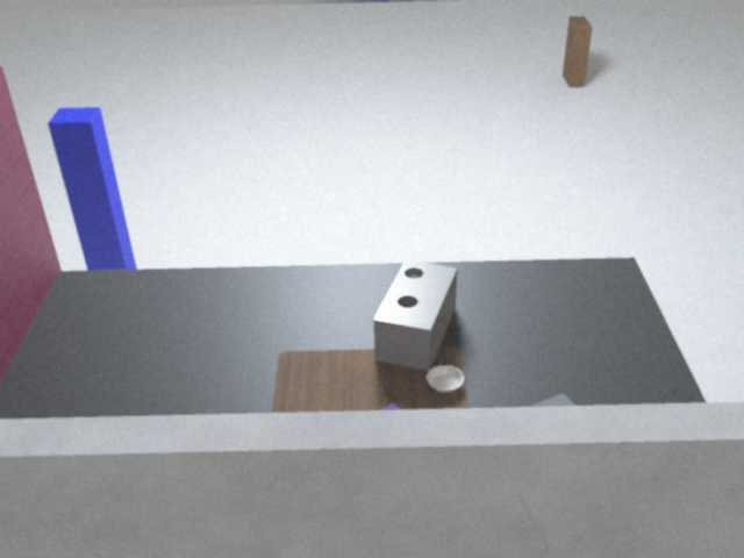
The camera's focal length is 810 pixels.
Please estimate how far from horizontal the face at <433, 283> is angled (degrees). ~0°
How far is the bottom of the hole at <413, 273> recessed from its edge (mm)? ~11 mm
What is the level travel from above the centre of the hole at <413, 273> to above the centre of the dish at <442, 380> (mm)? ~173 mm
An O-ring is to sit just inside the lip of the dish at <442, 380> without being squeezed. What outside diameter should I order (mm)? ~49 mm
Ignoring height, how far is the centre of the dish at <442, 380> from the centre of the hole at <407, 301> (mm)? ~108 mm
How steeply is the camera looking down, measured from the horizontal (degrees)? ~35°
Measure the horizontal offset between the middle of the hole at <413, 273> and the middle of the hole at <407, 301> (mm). ~73 mm
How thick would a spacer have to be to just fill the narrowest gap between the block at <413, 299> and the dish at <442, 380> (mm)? ~9 mm
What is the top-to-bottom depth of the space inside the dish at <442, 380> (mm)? ~10 mm
